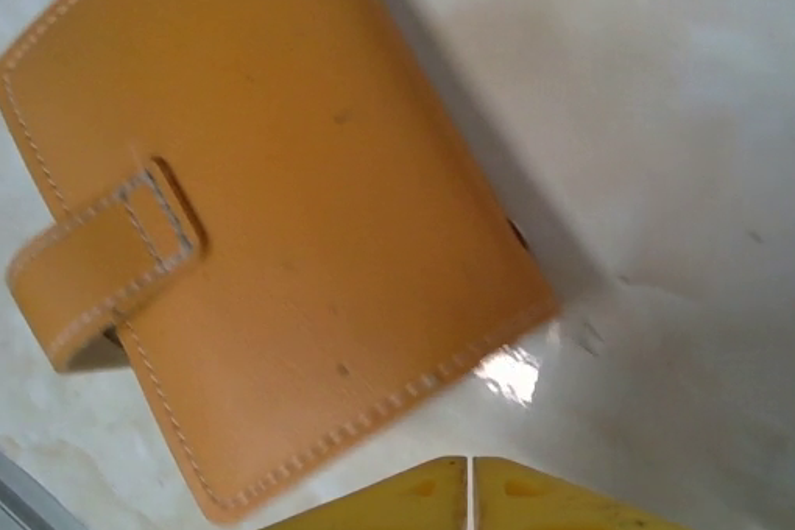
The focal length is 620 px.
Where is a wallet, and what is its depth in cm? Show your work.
Position in the image: (282, 225)
Edges: (27, 318), (418, 67)
Size in pixels = √((418 − 27)² + (318 − 67)²) = 465 px
Physical size ≈ 8.7 cm
Depth = focal length × physical size ÷ size in pixels = 620 × 8.7 ÷ 465 = 11.6 cm
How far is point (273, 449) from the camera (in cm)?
10.7
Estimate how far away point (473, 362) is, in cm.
9.8
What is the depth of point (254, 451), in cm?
10.8
